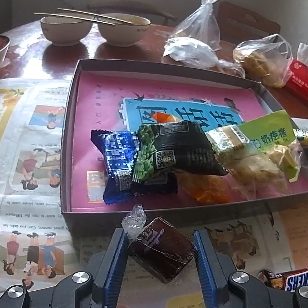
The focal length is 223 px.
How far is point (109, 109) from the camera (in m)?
0.24
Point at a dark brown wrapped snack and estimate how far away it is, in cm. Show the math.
Location: (162, 249)
Opposite edges: (141, 232), (183, 268)
Size in the image = sqrt((183 - 141)^2 + (268 - 232)^2) = 55 px
Physical size: about 2.8 cm
Depth = focal length * physical size / size in the image = 223 * 2.8 / 55 = 11.4 cm
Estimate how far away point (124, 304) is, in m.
0.14
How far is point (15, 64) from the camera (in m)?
0.30
